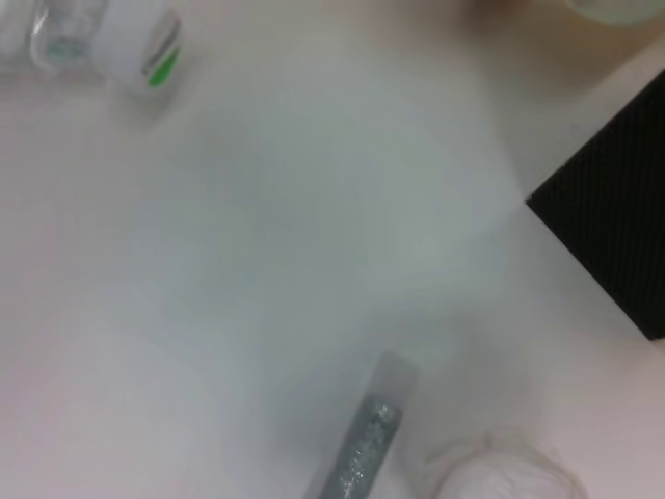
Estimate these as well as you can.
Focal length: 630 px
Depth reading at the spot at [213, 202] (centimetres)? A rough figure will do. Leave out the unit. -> 24
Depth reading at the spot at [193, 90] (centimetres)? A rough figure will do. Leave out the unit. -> 25
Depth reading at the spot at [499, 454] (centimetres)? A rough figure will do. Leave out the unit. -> 22
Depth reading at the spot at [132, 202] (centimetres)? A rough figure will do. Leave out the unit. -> 24
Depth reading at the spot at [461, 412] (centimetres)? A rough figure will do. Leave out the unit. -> 23
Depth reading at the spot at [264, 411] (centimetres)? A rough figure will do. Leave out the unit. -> 22
